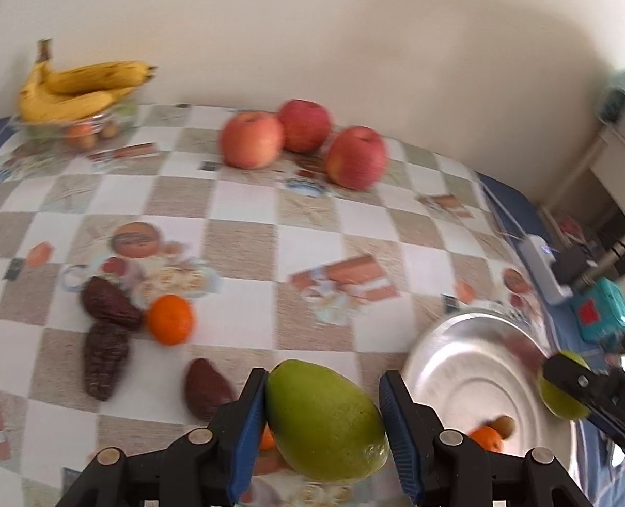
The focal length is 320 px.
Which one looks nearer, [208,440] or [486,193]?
[208,440]

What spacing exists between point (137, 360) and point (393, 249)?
0.831 ft

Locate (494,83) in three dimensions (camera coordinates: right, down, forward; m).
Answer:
(0.290, -0.291, 0.405)

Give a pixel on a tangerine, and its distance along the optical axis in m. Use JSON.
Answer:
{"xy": [170, 320], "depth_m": 0.190}

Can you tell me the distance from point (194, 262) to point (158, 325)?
7.5cm

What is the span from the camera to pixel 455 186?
45.7 centimetres

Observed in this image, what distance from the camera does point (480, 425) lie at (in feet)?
0.732

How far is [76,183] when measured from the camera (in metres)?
0.268

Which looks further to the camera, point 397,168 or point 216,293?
point 397,168

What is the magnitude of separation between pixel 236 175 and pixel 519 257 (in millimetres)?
411

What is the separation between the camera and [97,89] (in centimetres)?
28.5

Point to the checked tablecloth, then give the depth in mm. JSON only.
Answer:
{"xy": [239, 219], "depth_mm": 287}

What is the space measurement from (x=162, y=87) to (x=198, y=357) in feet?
1.305

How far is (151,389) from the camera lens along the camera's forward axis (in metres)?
0.180

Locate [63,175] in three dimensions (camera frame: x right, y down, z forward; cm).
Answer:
(-28.1, -9.9, 27.1)

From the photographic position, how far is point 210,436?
0.068 metres

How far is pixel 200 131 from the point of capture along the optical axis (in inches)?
14.88

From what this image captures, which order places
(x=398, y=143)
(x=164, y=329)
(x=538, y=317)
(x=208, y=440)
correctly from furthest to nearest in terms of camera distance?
(x=398, y=143), (x=538, y=317), (x=164, y=329), (x=208, y=440)

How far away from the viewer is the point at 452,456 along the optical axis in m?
0.059
